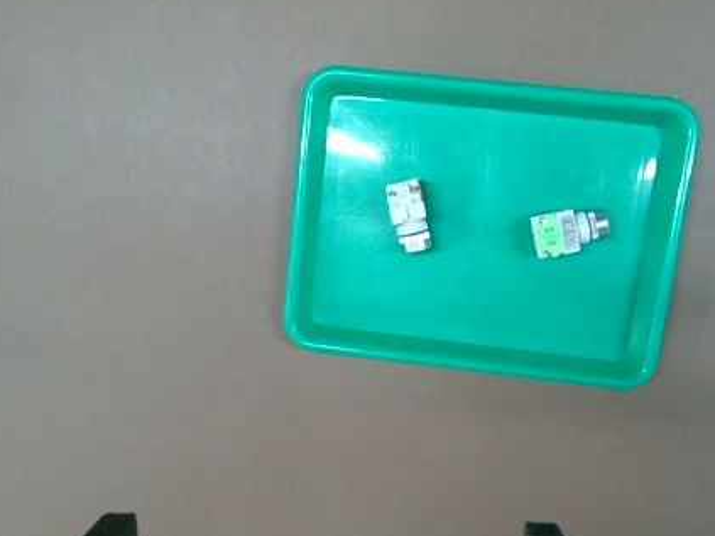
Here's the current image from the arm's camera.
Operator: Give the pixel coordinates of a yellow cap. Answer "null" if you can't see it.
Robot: null
